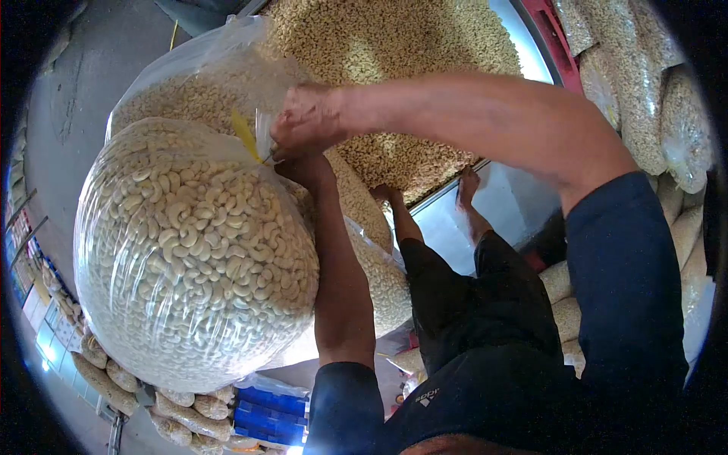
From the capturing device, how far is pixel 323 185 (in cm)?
35.0

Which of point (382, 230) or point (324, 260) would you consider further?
point (382, 230)

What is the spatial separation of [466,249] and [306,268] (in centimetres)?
111.4

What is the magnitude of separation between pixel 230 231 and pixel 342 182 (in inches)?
19.22

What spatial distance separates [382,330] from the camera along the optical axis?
60.4cm

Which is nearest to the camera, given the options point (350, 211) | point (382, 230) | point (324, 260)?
point (324, 260)

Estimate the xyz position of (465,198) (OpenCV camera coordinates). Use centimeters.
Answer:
(47.4, -11.6, 103.7)

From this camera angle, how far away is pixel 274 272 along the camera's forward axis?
23.6cm

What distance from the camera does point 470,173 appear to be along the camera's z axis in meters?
1.014

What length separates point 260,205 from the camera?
0.795 ft

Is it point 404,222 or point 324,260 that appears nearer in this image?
point 324,260

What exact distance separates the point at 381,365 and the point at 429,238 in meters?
1.608

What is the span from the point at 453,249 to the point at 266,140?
1.127 meters

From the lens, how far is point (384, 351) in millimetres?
2108

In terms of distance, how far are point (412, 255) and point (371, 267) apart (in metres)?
0.243

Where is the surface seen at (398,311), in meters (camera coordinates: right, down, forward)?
(0.091, 0.243, 0.610)

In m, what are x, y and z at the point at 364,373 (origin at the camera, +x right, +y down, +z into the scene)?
(-0.001, 0.187, 0.248)

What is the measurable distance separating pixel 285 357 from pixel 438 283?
61.2 centimetres

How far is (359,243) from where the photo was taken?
1.616ft

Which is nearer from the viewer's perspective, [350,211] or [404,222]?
[350,211]

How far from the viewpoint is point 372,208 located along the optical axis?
751 millimetres

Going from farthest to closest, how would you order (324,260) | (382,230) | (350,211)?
(382,230) > (350,211) > (324,260)

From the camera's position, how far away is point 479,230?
2.581 ft
